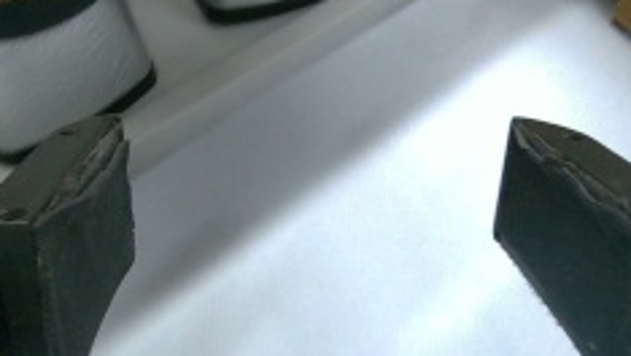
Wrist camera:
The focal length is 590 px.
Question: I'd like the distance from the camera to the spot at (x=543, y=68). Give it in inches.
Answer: 8.0 in

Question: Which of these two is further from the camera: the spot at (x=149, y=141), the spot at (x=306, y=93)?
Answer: the spot at (x=306, y=93)

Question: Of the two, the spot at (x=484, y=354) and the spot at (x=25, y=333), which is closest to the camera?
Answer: the spot at (x=25, y=333)

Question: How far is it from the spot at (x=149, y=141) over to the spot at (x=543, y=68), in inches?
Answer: 5.3 in

